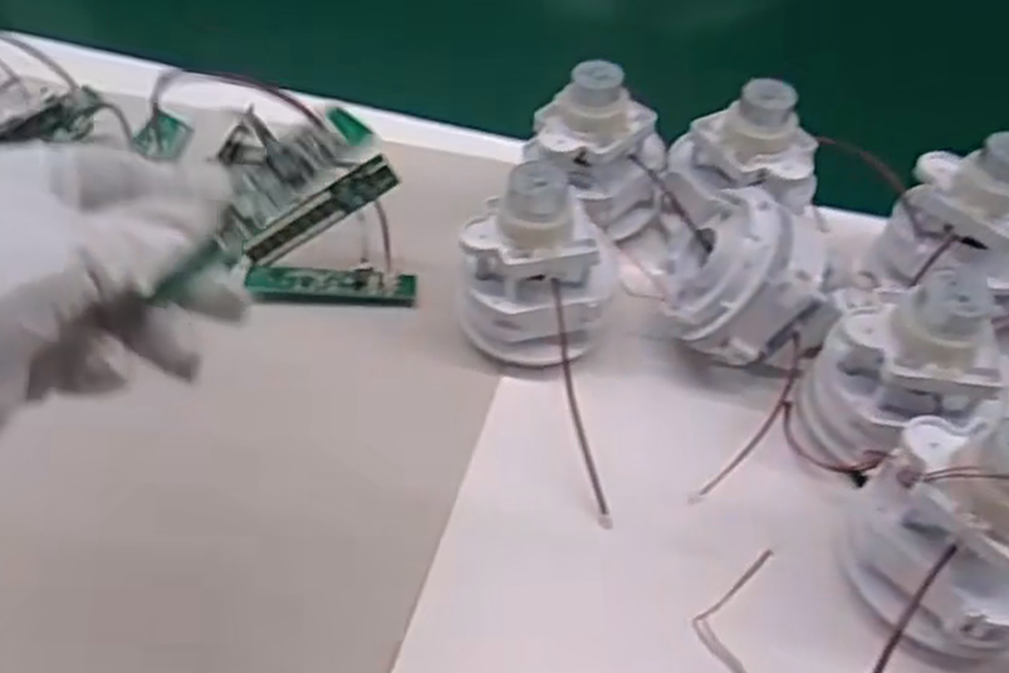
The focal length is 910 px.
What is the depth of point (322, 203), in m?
0.42
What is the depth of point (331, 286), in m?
0.43
